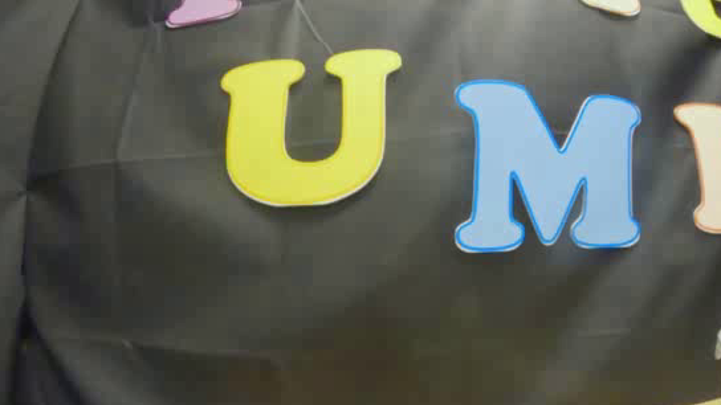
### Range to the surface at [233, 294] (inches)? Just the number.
21.2

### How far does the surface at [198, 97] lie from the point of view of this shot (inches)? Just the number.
23.5

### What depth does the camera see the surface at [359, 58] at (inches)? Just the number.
22.7

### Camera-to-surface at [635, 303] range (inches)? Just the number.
19.2

